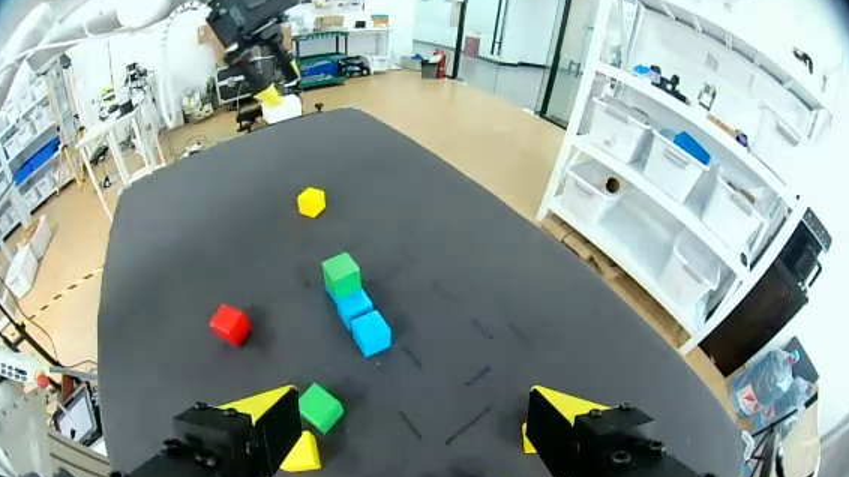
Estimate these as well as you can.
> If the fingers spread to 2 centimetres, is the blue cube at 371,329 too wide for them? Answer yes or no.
yes
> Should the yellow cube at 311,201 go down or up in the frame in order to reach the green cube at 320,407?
down
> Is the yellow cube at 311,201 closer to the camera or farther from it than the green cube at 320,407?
farther
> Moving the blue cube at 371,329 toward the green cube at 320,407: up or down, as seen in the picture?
down
